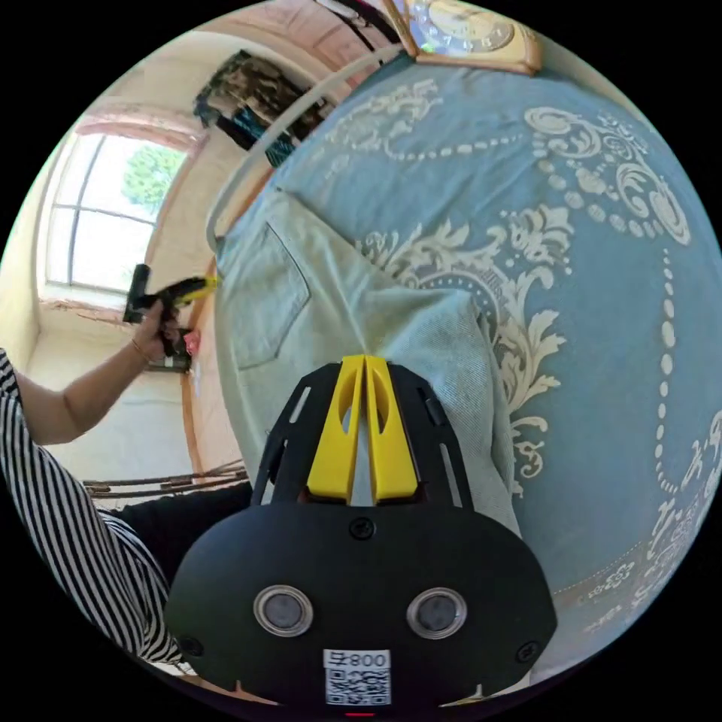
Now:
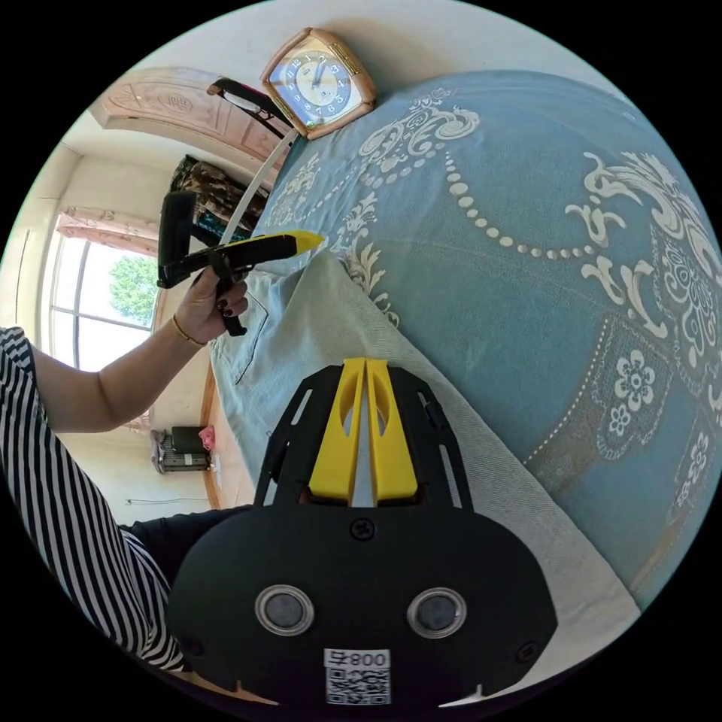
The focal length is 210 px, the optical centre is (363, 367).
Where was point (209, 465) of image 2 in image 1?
[188, 369]
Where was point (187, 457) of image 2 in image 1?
[168, 359]
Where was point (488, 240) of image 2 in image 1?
[653, 439]
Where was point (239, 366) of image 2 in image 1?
[253, 350]
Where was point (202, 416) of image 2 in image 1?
[190, 320]
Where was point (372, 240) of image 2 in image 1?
[557, 308]
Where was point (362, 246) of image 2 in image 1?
[537, 303]
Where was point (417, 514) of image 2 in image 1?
on the gripper
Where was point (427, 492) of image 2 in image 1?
on the gripper
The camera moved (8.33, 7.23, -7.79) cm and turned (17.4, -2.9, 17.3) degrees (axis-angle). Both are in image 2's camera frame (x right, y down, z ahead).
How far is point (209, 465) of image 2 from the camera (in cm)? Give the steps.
Match in image 1: (188, 369)
Lens distortion: too large to triangulate
Depth by eye: about 200.0 cm
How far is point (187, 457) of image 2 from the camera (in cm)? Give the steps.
Match in image 1: (168, 359)
Lens distortion: too large to triangulate
Depth by eye: about 184.2 cm
